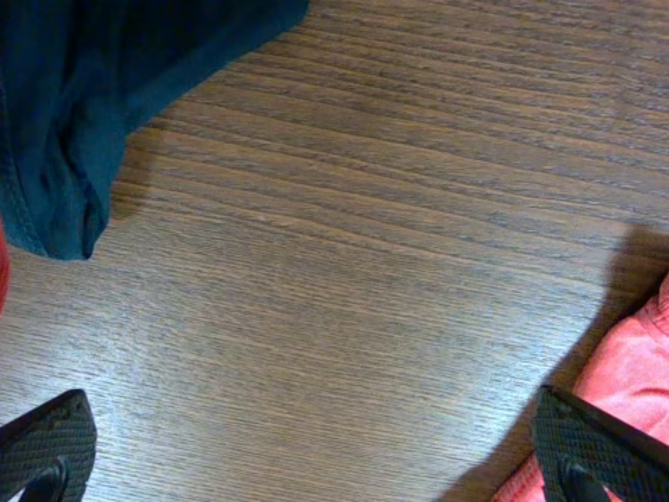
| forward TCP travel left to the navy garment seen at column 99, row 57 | 2.3 inches |
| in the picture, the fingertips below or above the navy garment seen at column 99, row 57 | Below |
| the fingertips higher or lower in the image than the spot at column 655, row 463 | Higher |
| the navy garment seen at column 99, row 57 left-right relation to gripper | Left |
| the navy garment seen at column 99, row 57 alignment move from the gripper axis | Left 2.3 inches / up 2.6 inches |
